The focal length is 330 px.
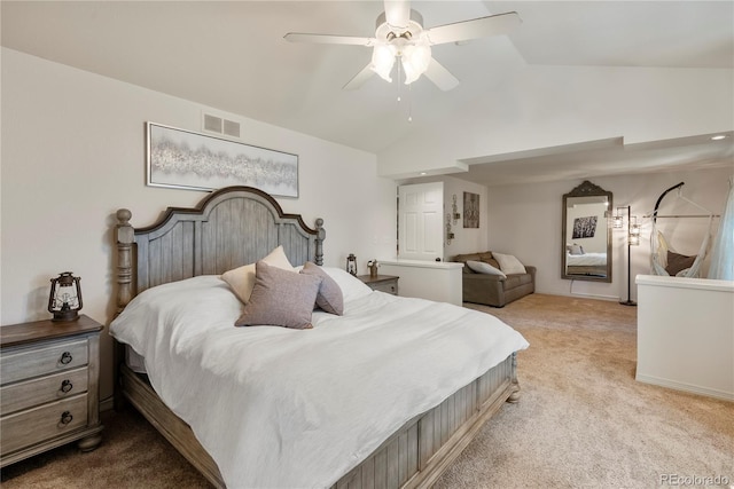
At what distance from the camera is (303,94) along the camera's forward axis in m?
2.98

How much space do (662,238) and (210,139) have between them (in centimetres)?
611

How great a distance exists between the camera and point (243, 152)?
9.98 feet

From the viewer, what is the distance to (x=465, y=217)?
21.8 feet

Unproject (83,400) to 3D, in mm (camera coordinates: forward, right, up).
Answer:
(1854, -1608, -884)

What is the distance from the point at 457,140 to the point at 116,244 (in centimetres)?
340

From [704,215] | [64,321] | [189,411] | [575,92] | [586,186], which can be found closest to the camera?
[189,411]

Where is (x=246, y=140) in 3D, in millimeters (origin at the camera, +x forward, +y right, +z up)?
(3070, -1135, 979)

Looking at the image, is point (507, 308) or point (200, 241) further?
point (507, 308)

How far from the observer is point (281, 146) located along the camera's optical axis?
3365 mm

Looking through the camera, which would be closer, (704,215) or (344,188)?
(344,188)

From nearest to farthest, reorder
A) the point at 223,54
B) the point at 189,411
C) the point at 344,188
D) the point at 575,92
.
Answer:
1. the point at 189,411
2. the point at 223,54
3. the point at 575,92
4. the point at 344,188

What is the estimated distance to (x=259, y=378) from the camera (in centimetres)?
125

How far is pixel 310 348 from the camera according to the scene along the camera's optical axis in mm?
1507

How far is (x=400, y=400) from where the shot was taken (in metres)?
1.28

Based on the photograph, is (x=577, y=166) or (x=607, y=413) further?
(x=577, y=166)

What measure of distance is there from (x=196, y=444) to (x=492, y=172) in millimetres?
5571

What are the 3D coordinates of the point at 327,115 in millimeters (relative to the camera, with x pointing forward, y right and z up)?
(3363, -406, 1331)

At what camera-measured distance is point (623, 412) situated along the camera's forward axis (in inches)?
88.0

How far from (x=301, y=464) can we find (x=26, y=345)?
1.67 metres

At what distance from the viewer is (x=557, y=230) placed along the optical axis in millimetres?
6547

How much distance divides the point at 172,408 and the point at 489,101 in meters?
3.75

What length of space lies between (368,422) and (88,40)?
272 cm
